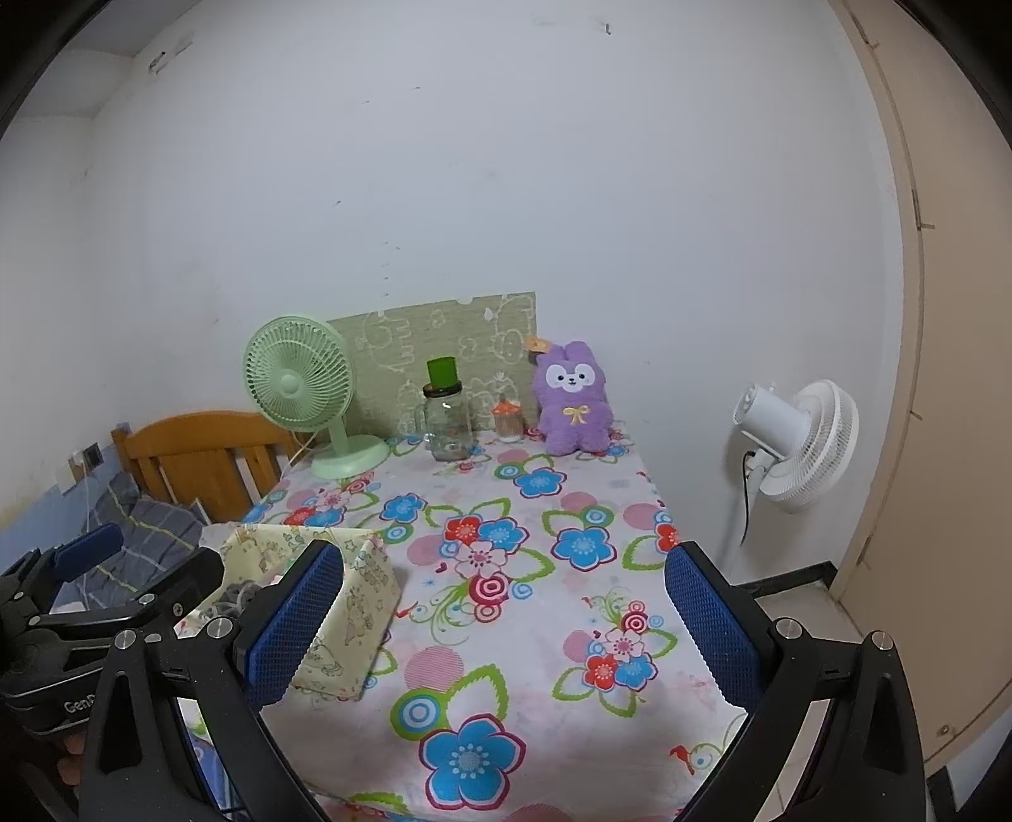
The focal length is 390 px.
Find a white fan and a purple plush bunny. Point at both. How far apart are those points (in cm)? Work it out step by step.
White fan: at (806, 437), depth ≈ 58.9 cm
Purple plush bunny: at (574, 420), depth ≈ 67.7 cm
Gap across the image ≈ 46.5 cm
Depth gap = 67.7 - 58.9 = 8.8 cm
Total distance = sqrt(gap across the image^2 + depth gap^2) = sqrt(46.5^2 + 8.8^2) = 47.3 cm
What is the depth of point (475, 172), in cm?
63.8
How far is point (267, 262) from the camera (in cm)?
71.3
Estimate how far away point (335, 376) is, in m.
0.604
